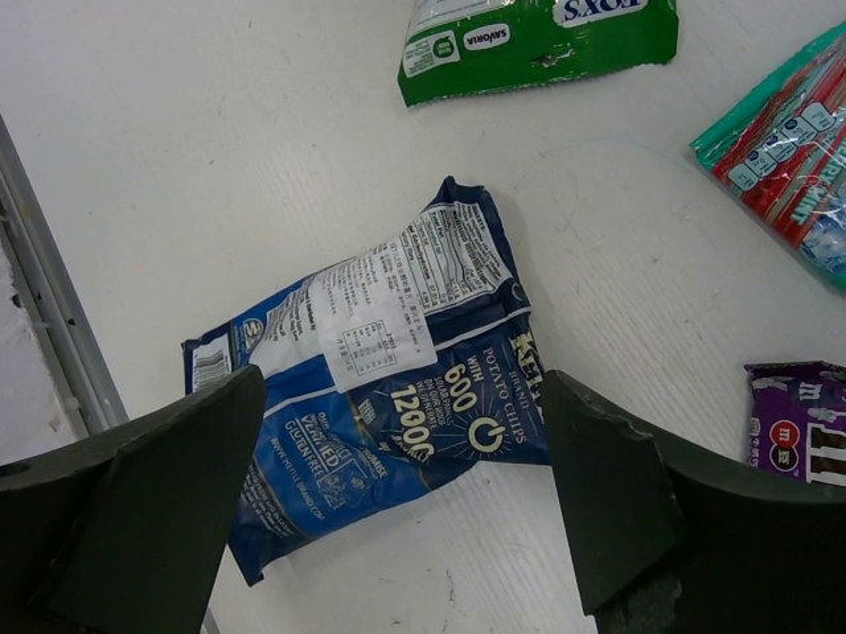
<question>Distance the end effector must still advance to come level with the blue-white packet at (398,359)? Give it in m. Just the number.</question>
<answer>0.059</answer>
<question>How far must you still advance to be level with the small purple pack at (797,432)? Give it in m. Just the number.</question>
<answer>0.015</answer>
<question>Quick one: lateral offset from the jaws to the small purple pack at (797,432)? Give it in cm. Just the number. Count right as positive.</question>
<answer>15.6</answer>
